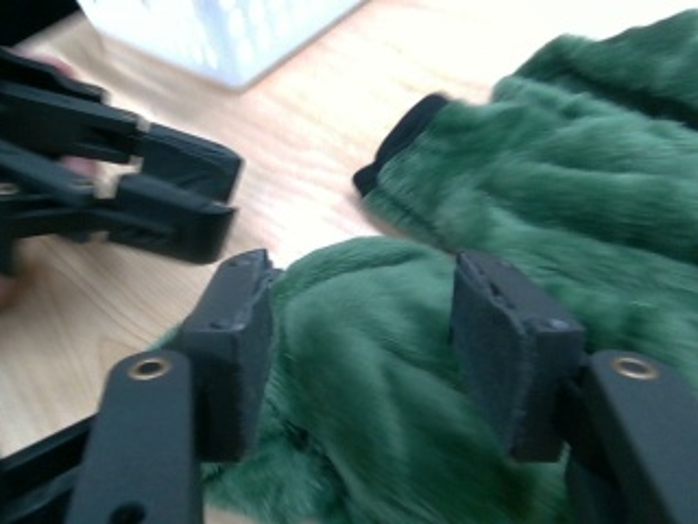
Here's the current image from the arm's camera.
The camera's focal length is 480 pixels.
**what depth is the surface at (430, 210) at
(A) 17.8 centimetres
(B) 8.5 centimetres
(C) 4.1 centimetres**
(A)

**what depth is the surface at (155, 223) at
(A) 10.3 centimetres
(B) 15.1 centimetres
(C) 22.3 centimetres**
(B)

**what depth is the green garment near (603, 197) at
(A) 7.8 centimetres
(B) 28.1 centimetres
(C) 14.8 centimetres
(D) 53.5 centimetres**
(C)

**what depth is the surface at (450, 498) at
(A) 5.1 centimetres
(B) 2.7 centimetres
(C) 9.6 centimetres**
(C)

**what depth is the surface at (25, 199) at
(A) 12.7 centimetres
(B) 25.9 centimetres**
(A)

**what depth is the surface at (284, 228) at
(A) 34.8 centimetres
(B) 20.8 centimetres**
(B)

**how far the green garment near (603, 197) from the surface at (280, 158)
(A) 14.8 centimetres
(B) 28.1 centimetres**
(A)

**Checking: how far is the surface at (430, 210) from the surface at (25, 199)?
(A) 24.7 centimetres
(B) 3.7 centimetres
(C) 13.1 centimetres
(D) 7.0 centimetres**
(C)

